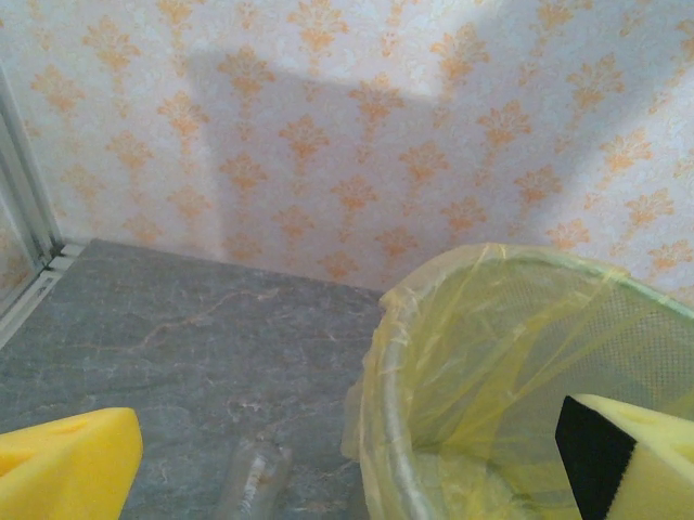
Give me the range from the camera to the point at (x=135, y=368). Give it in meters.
0.489 m
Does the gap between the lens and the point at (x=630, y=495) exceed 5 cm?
yes
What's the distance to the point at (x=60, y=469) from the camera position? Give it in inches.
2.8 in
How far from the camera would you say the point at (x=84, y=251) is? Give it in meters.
0.605 m
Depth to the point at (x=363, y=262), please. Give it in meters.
0.616 m
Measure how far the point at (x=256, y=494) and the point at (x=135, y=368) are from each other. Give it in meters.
0.209 m
